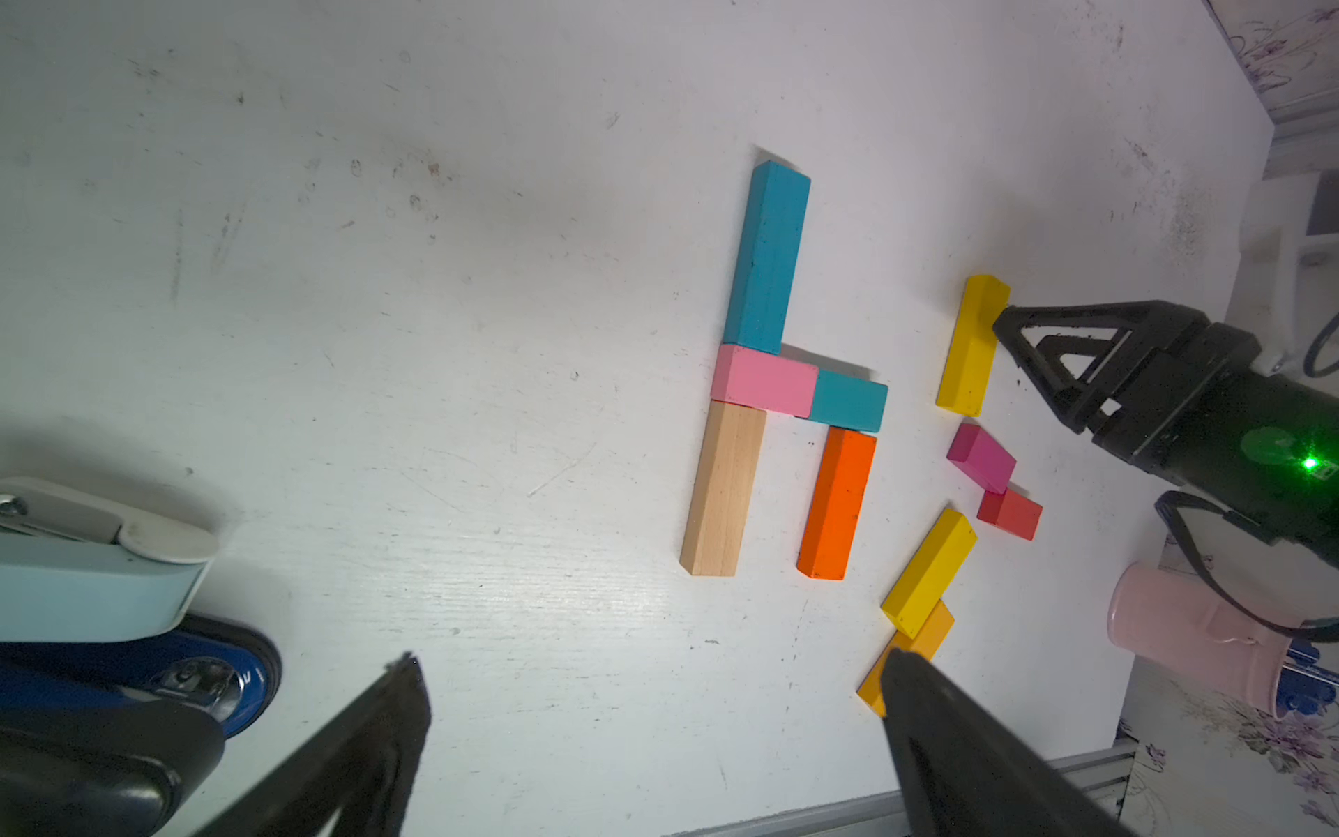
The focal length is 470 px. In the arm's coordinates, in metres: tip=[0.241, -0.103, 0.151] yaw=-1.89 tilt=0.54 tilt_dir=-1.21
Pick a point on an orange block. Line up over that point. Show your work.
Orange block: pixel (848, 451)
Going straight down, the gripper lands at: (535, 485)
Error right in the picture ~ 0.187 m
Error up in the picture ~ 0.001 m
Picture right, in the arm's axes = (cos(yaw), sin(yaw)) = (cos(-1.89), sin(-1.89)) = (-0.314, -0.949)
Picture up, in the arm's axes = (-sin(yaw), cos(yaw)) = (0.949, -0.314)
Move = error right * picture right + error up * picture up = 0.187 * (-0.314, -0.949) + 0.001 * (0.949, -0.314) = (-0.058, -0.178) m
New position = tip + move = (0.241, -0.103) + (-0.058, -0.178) = (0.183, -0.281) m
Length of the move = sqrt((-0.058)**2 + (-0.178)**2) = 0.187 m
Lined up to begin with (within 0.02 m)? 0.187 >= 0.02, so no
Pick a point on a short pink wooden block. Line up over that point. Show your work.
Short pink wooden block: pixel (764, 381)
Going straight down, the gripper lands at: (535, 485)
Error right in the picture ~ 0.122 m
Error up in the picture ~ 0.043 m
Picture right, in the arm's axes = (cos(yaw), sin(yaw)) = (cos(-1.89), sin(-1.89)) = (-0.314, -0.949)
Picture up, in the arm's axes = (-sin(yaw), cos(yaw)) = (0.949, -0.314)
Move = error right * picture right + error up * picture up = 0.122 * (-0.314, -0.949) + 0.043 * (0.949, -0.314) = (0.002, -0.129) m
New position = tip + move = (0.241, -0.103) + (0.002, -0.129) = (0.243, -0.232) m
Length of the move = sqrt(0.002**2 + (-0.129)**2) = 0.129 m
Lined up to begin with (within 0.02 m)? 0.129 >= 0.02, so no
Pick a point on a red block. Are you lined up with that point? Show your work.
Red block: pixel (1006, 510)
Going straight down, the gripper lands at: (535, 485)
Error right in the picture ~ 0.360 m
Error up in the picture ~ -0.060 m
Picture right, in the arm's axes = (cos(yaw), sin(yaw)) = (cos(-1.89), sin(-1.89)) = (-0.314, -0.949)
Picture up, in the arm's axes = (-sin(yaw), cos(yaw)) = (0.949, -0.314)
Move = error right * picture right + error up * picture up = 0.360 * (-0.314, -0.949) + (-0.060) * (0.949, -0.314) = (-0.170, -0.323) m
New position = tip + move = (0.241, -0.103) + (-0.170, -0.323) = (0.071, -0.426) m
Length of the move = sqrt((-0.170)**2 + (-0.323)**2) = 0.365 m
Lined up (within 0.02 m)? 0.365 >= 0.02, so no
